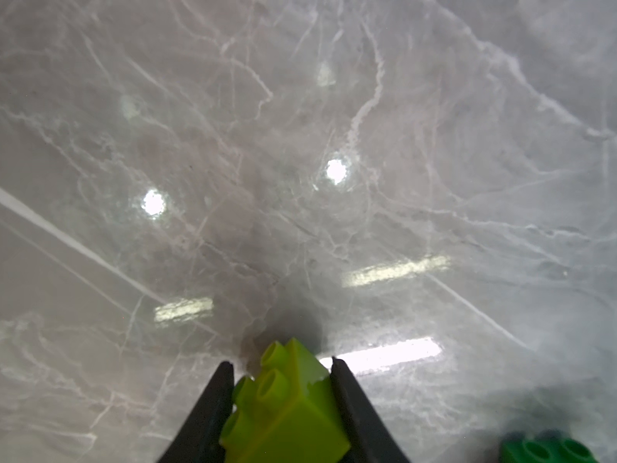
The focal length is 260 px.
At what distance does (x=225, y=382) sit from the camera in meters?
0.079

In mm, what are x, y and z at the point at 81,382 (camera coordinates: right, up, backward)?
(-93, -58, -98)

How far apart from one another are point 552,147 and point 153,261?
0.501ft

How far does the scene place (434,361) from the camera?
0.372 feet

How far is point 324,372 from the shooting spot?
0.092 m

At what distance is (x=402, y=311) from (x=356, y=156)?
0.060 meters

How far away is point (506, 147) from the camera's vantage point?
4.00 inches

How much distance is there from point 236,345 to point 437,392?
8.7 centimetres

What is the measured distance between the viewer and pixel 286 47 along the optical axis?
8.7 cm

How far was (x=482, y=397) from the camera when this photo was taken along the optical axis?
0.119m

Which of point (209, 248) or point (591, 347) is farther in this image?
point (591, 347)

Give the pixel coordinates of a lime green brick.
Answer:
(282, 413)

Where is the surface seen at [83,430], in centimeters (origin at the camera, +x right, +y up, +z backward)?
(-9.6, -7.9, -10.1)

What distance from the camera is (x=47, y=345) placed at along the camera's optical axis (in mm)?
94

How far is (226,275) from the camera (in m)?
0.097

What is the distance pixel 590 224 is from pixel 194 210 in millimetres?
151

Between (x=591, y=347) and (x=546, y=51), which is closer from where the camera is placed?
(x=546, y=51)

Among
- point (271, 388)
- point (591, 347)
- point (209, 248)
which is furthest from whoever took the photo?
point (591, 347)
